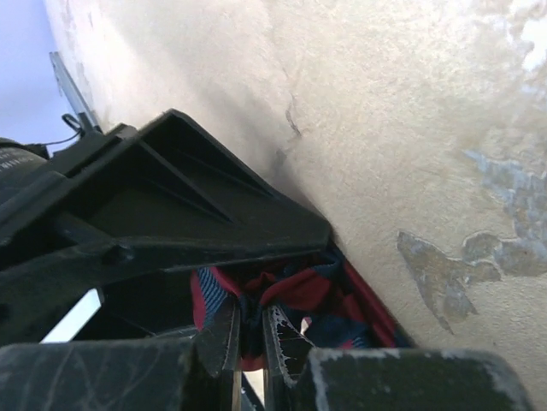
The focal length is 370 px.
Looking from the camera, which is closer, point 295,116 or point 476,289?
point 476,289

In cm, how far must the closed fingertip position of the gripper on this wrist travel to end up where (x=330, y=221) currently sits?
4.4

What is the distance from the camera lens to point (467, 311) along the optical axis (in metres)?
0.109

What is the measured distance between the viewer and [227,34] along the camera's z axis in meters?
0.169

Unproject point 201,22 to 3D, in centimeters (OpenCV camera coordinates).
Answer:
(-3.7, -9.2, 18.6)

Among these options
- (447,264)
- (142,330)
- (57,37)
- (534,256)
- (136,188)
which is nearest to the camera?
(534,256)

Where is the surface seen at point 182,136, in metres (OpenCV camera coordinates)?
(-0.037, -0.028, 0.149)

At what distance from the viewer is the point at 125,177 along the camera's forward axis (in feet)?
0.436

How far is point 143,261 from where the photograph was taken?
0.116m

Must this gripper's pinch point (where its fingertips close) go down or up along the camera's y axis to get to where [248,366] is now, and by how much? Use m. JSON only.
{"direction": "down", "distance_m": 0.019}

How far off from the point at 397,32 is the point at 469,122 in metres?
0.030

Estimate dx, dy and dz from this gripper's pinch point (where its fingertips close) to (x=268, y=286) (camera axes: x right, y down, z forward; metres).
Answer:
(0.006, -0.006, 0.002)

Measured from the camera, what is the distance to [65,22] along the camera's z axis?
51.6 cm

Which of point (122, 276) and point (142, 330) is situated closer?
point (122, 276)

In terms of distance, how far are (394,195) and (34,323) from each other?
11.4 cm

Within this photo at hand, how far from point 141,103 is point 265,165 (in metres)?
0.195

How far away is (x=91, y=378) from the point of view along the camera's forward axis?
30 mm

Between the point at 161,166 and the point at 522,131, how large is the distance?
0.108 meters

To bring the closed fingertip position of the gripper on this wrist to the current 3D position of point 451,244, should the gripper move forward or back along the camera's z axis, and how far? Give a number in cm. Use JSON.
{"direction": "back", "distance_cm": 3.9}

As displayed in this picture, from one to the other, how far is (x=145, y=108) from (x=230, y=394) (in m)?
0.288

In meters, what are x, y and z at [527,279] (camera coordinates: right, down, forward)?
(0.062, 0.018, 0.092)

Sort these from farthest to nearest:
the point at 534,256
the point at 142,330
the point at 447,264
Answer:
1. the point at 142,330
2. the point at 447,264
3. the point at 534,256

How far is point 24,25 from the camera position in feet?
2.145

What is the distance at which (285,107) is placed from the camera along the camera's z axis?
0.150m

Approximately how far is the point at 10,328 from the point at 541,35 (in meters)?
0.143

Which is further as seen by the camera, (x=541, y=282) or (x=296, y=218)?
(x=296, y=218)

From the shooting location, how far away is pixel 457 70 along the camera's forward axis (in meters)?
0.090
